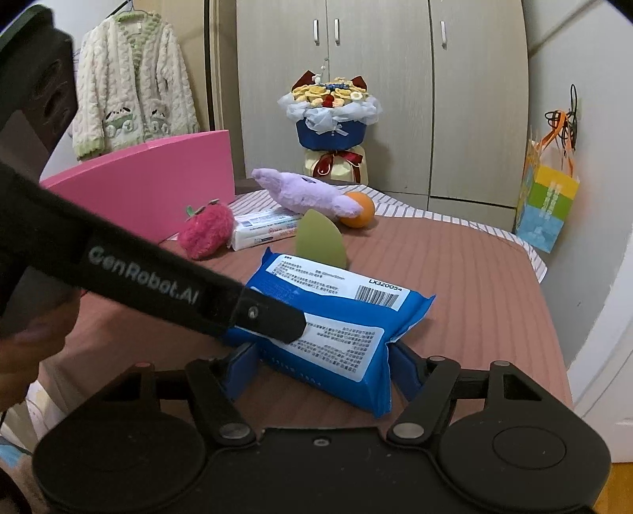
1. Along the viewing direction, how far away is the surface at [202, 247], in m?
Roughly 0.260m from the viewpoint.
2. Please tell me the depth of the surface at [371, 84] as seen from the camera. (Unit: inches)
32.6in, roughly.
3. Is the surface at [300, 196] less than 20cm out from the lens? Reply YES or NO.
NO
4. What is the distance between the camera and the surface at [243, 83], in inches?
About 36.2in.
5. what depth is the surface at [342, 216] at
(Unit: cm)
Its depth is about 28.7cm.
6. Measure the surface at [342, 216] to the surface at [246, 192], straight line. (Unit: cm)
Estimated: 24.3cm.
